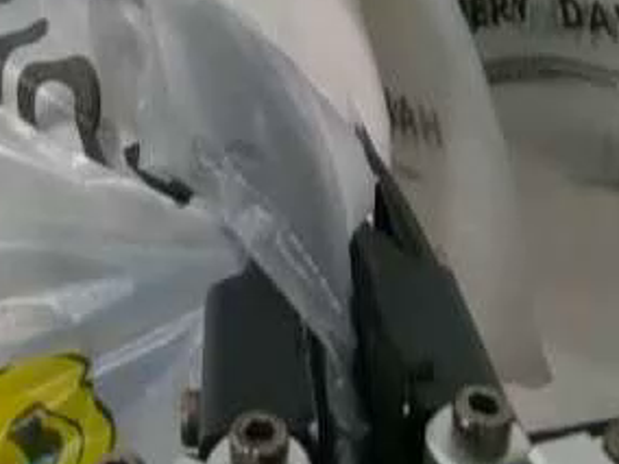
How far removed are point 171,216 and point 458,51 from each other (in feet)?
0.637

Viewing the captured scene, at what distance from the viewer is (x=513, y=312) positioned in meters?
0.360

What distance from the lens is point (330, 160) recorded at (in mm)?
129

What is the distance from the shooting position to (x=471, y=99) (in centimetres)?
31.2

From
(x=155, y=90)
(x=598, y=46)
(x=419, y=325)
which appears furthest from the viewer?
(x=598, y=46)

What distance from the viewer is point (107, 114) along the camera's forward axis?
143mm

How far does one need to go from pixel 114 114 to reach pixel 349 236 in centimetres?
5.3

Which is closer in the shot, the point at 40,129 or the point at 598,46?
the point at 40,129

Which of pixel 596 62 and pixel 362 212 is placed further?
pixel 596 62

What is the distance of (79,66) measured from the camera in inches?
5.66

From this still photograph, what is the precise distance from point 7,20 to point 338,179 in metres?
0.078

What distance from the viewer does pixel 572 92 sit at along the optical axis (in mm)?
341

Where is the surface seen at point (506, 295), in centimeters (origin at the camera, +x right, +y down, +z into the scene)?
(9.5, 2.3, 35.6)

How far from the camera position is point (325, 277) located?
12.4 cm

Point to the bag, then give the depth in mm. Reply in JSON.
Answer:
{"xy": [92, 136], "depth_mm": 144}

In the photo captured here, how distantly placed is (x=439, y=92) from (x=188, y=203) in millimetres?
210

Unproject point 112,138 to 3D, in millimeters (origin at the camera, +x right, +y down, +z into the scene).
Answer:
(-41, -15, 144)

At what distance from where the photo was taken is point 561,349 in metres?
0.483
